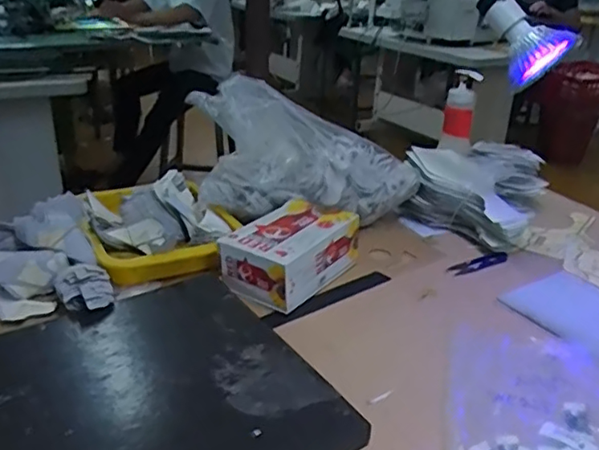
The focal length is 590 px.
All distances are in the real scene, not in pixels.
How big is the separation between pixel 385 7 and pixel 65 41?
1584 mm

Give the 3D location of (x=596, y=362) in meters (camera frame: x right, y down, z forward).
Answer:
(0.310, 0.144, 0.613)

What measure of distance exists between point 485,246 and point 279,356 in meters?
0.388

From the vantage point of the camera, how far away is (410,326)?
66.6cm

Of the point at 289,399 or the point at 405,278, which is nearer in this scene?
the point at 289,399

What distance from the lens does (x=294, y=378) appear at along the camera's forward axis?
550mm

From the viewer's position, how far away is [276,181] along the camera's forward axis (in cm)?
81.8

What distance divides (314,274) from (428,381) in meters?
0.190

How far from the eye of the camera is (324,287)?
0.732m

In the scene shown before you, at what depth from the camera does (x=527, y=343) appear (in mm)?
638

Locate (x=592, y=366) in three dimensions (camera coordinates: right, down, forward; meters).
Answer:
(0.305, 0.146, 0.608)

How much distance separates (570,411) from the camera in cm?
54.8

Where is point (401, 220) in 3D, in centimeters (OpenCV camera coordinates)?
(15.5, -0.7, 89.5)

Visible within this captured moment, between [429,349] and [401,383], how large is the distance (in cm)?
6.4

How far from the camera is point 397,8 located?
101.79 inches

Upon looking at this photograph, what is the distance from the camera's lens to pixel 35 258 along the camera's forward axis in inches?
26.47

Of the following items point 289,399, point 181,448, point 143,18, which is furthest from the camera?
point 143,18

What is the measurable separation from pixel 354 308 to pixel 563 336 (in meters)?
0.235

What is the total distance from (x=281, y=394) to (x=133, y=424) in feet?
0.424

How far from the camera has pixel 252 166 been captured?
0.815 metres

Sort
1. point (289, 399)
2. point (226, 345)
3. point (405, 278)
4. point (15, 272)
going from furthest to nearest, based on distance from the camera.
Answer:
point (405, 278), point (15, 272), point (226, 345), point (289, 399)

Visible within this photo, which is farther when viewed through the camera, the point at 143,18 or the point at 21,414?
the point at 143,18

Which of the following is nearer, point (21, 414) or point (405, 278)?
point (21, 414)
